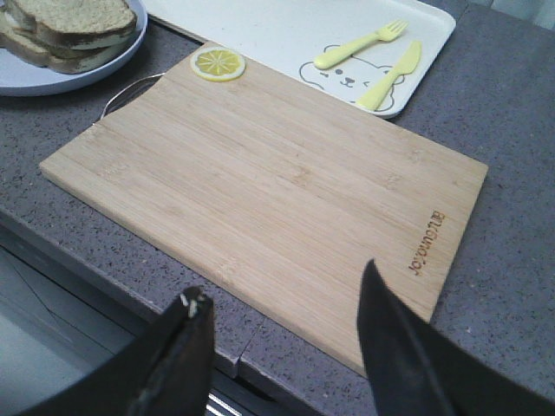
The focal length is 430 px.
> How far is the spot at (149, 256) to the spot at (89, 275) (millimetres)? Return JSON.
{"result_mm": 49}
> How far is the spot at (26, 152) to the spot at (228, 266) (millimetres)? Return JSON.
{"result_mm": 220}
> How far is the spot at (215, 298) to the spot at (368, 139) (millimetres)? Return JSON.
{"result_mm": 213}
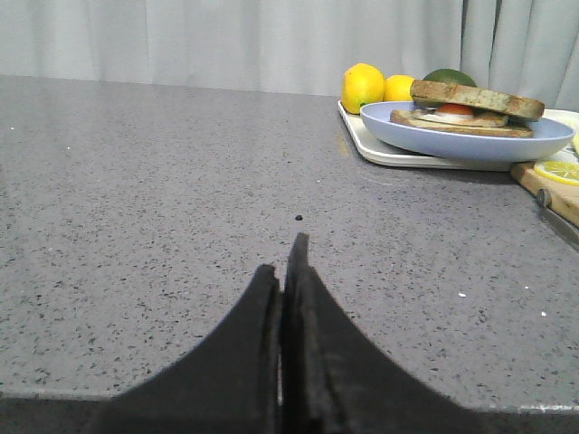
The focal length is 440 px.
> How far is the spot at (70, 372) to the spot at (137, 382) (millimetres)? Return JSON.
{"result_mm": 30}
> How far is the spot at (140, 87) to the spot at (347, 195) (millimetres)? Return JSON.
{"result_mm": 488}
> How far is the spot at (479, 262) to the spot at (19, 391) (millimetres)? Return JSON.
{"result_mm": 266}
